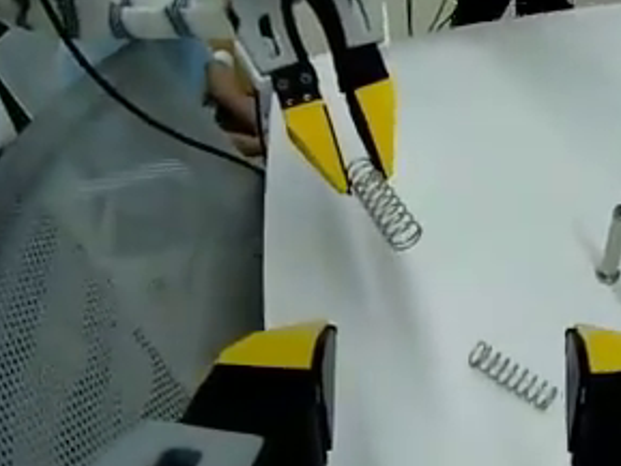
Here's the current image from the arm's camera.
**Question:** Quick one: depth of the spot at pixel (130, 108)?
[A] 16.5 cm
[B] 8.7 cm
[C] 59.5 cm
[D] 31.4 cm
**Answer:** D

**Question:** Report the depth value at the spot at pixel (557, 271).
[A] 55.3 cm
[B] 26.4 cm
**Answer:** B

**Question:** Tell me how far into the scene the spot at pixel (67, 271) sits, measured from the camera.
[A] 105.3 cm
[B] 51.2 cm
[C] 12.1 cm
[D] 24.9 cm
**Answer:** D

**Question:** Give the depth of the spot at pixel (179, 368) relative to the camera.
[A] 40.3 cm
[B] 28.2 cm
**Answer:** B

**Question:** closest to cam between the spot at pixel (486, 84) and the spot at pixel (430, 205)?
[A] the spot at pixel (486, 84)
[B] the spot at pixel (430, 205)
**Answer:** B

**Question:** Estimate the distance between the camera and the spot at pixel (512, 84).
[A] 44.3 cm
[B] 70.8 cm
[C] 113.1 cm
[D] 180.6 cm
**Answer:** A

